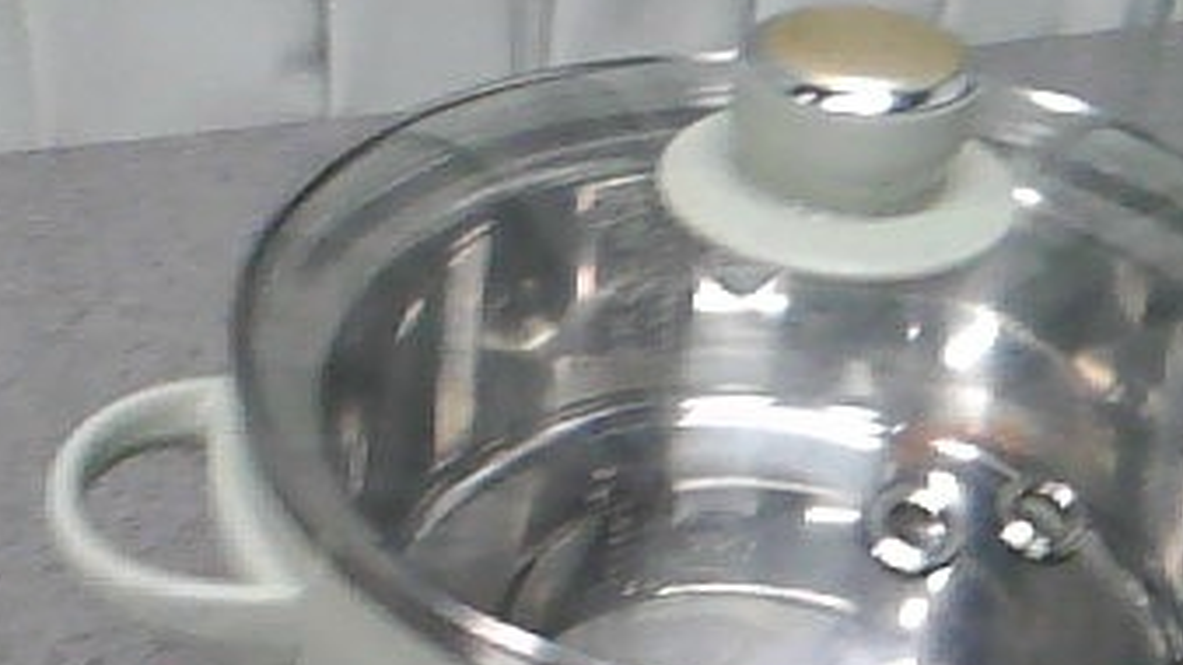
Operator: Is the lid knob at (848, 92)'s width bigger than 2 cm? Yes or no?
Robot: yes
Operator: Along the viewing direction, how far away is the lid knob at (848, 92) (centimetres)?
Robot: 30.3 cm
